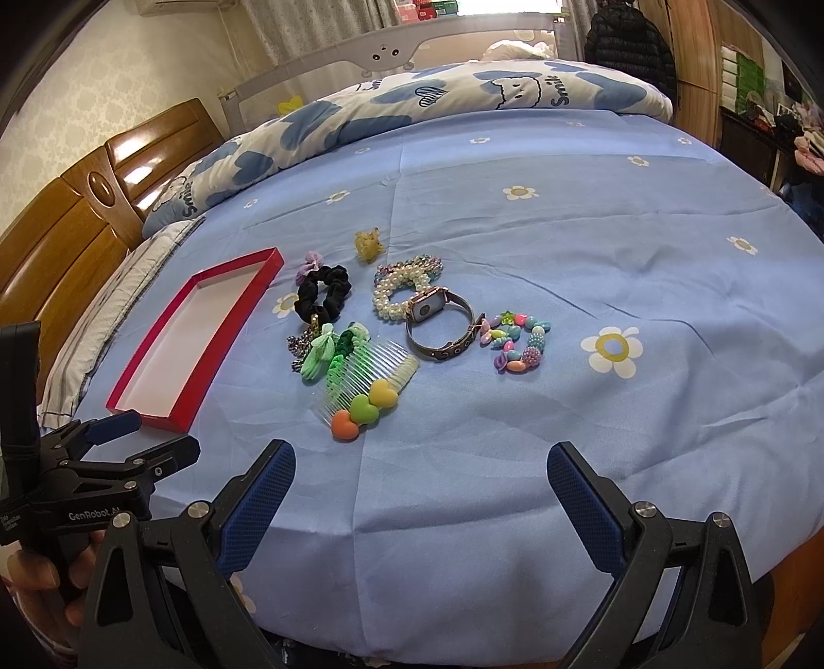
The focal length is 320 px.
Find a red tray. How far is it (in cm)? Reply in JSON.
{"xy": [170, 372], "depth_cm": 32.2}
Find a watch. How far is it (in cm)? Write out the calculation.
Location: (425, 305)
Opposite edges: (409, 302), (470, 345)
Apparent size = √((470 - 409)² + (345 - 302)²) = 75 px
True size ≈ 6.1 cm
Depth = focal length · true size / apparent size = 320 · 6.1 / 75 = 26.0 cm
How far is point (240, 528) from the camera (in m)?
0.067
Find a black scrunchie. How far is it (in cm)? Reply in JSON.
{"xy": [336, 277], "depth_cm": 32.0}
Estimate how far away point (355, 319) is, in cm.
29.5
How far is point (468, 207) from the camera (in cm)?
39.2
